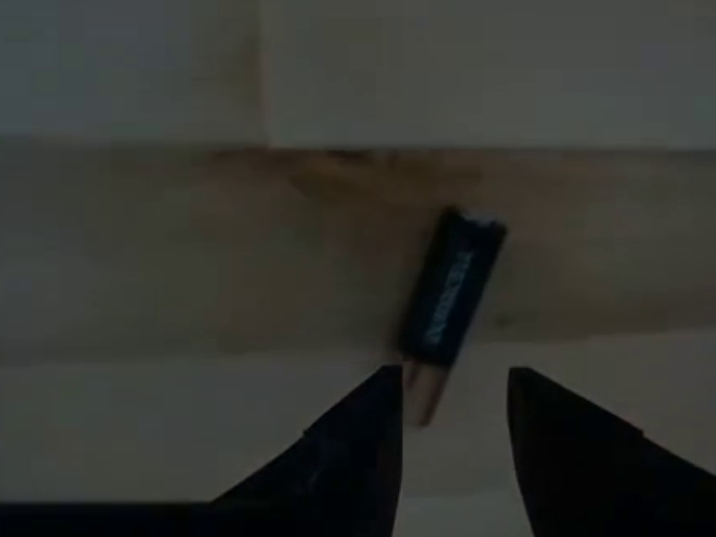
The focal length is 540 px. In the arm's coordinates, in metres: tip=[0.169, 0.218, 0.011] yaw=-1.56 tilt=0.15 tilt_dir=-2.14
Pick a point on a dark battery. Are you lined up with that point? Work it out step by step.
Dark battery: pixel (451, 305)
Spot straight below the gripper: (447, 346)
Gap right in the picture ≈ 0.000 m
Gap up in the picture ≈ 0.010 m
Picture right, in the arm's axes = (cos(yaw), sin(yaw)) = (cos(-1.56), sin(-1.56)) = (0.011, -1.000)
Picture up, in the arm's axes = (-sin(yaw), cos(yaw)) = (1.000, 0.011)
Move = gap right × picture right + gap up × picture up = 0.000 × (0.011, -1.000) + 0.010 × (1.000, 0.011) = (0.010, 0.000) m
Target = tip + move = (0.169, 0.218) + (0.010, 0.000) = (0.179, 0.218) m
Length of the move = √(0.010² + 0.000²) = 0.010 m
Lined up (within 0.02 m)? 0.010 < 0.02, so yes
